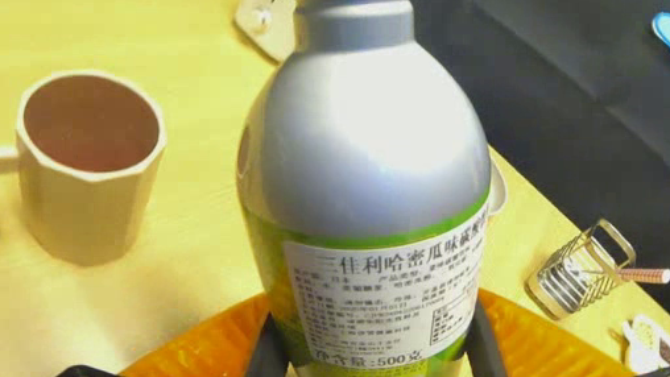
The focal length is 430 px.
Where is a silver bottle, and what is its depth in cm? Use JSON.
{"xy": [364, 158], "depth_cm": 8.0}
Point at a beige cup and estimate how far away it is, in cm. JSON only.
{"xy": [83, 158], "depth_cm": 24.2}
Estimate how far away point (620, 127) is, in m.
0.63
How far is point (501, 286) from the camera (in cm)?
39.0
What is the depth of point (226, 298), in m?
0.25
